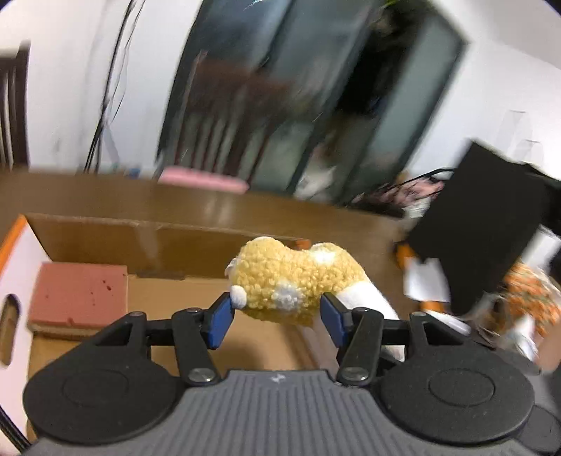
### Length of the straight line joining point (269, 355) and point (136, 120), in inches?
Around 67.7 inches

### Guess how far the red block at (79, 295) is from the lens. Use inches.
Around 7.1 inches

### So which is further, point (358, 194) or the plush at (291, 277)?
Point (358, 194)

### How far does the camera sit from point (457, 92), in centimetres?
Around 195.7 centimetres

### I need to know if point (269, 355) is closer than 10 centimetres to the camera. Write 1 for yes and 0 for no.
0

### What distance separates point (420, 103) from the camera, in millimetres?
Around 2080 millimetres

